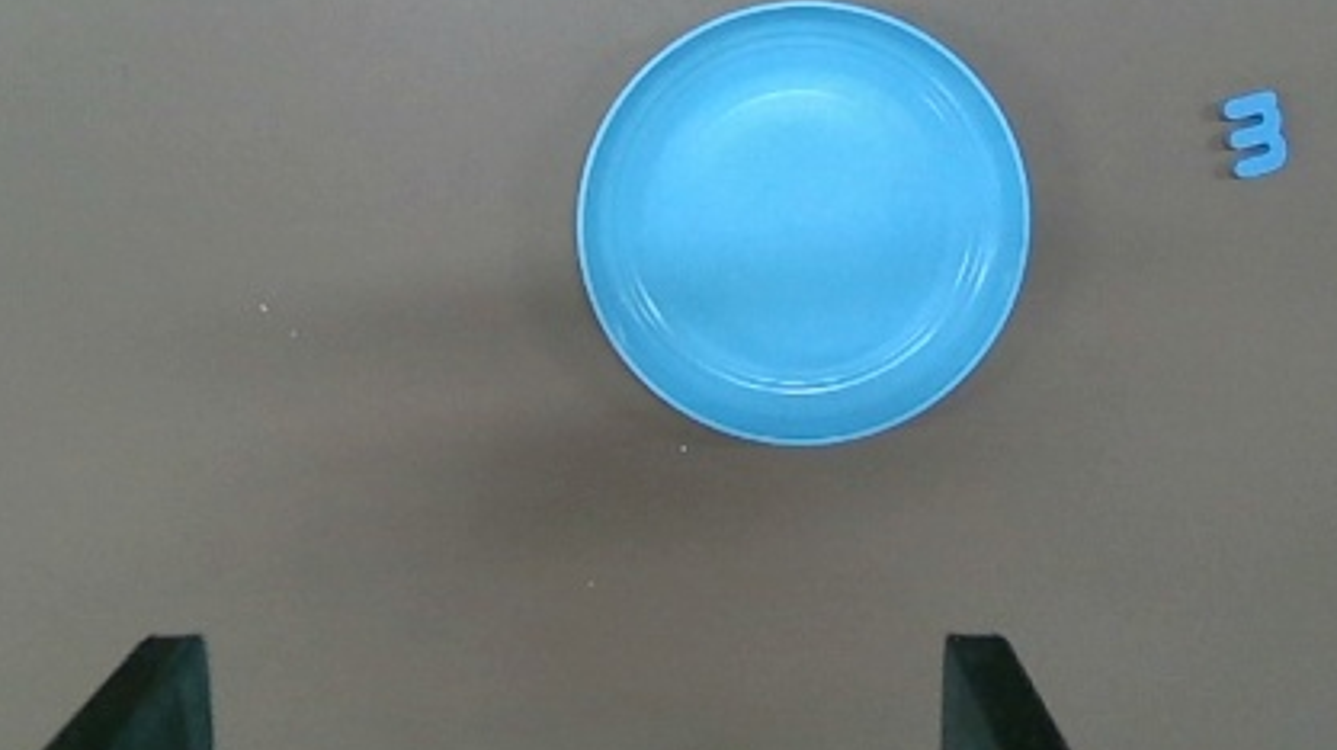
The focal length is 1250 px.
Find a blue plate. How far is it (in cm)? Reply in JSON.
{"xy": [799, 209], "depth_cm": 56.1}
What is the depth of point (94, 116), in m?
0.56
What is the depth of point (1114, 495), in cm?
58.3
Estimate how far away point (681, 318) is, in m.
0.56
